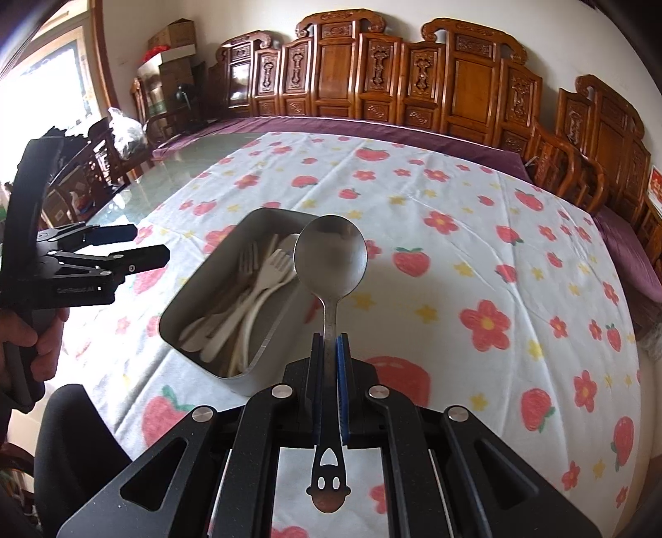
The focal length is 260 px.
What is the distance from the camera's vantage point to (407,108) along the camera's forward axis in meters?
0.995

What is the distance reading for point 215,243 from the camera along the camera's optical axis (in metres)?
0.363

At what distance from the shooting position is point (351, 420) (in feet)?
0.227

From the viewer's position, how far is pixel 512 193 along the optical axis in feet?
1.416

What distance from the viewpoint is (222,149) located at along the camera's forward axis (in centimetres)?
66.9

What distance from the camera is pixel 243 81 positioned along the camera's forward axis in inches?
49.12

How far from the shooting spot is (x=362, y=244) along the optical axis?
14.7cm

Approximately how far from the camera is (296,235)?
12.11 inches

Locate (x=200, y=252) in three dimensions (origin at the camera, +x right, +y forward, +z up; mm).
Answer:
(-198, 354, 41)

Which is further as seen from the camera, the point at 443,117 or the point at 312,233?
the point at 443,117

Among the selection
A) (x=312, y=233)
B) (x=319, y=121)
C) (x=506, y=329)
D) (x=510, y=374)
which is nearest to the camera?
(x=312, y=233)

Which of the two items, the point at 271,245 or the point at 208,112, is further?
the point at 208,112

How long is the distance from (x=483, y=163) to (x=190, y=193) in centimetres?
95.9

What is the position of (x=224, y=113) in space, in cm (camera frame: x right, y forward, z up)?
(-76.1, 143.6, 119.6)

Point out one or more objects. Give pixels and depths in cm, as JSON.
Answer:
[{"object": "metal spoon", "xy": [329, 261], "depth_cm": 14.5}]

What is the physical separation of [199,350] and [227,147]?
26.66 inches

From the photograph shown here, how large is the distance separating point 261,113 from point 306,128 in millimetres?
571

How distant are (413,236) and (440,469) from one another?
0.326 metres
